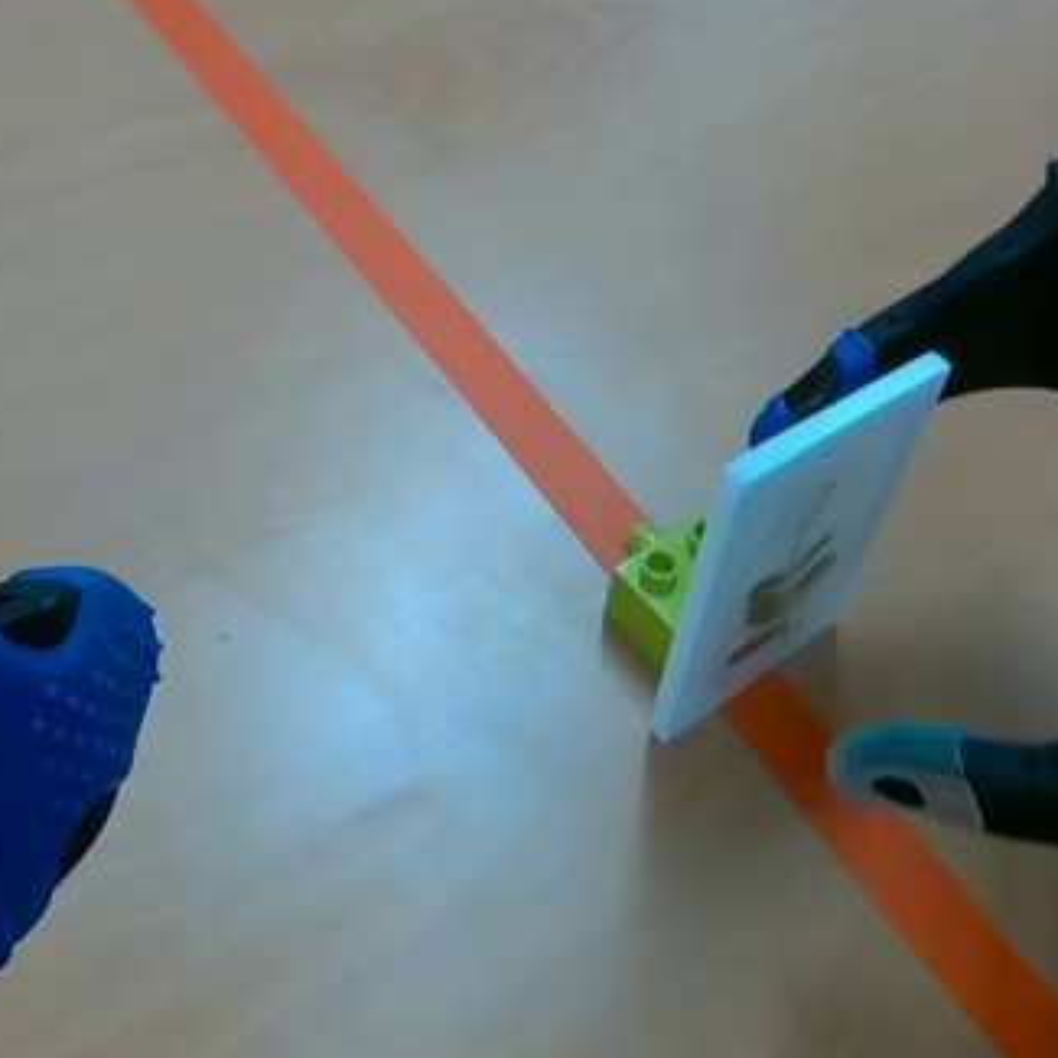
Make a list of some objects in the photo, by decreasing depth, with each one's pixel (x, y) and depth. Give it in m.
lime green toy block: [649, 590], 0.298 m
white square card: [792, 525], 0.247 m

